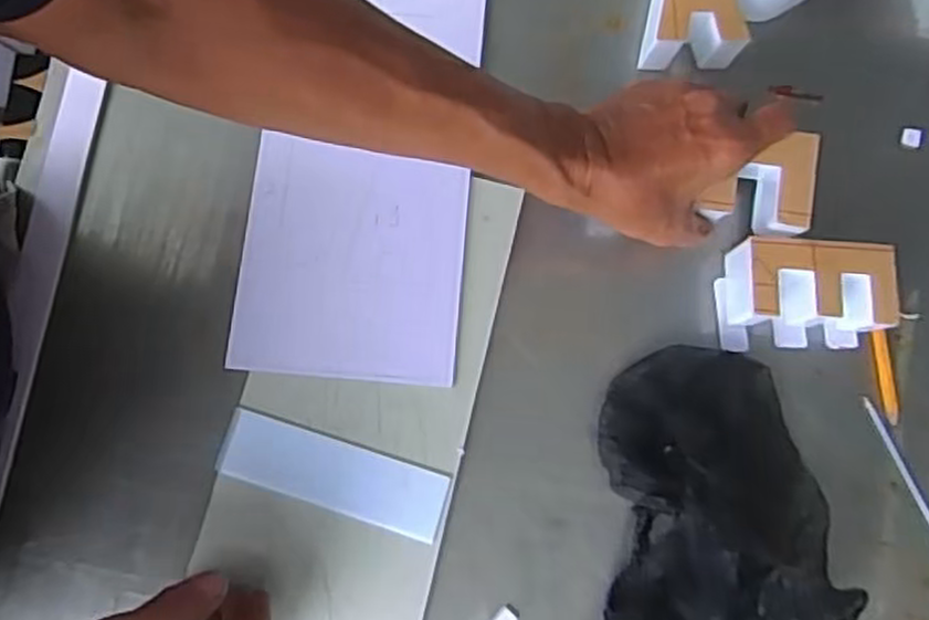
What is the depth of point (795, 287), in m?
0.466
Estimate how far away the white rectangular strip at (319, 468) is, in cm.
48.4
